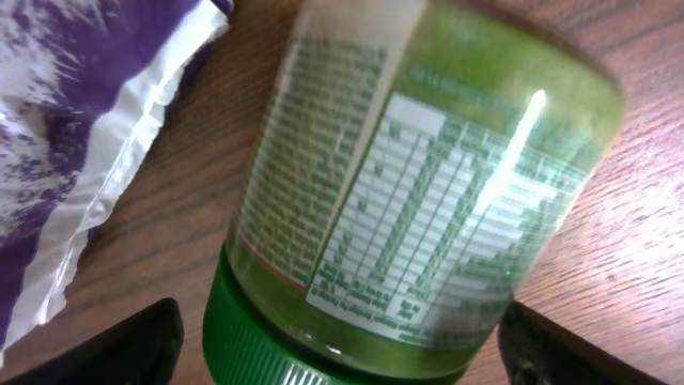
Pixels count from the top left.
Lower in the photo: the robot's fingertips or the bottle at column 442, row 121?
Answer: the robot's fingertips
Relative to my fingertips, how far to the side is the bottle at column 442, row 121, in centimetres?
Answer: 1.5 cm right
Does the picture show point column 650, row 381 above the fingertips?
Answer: no
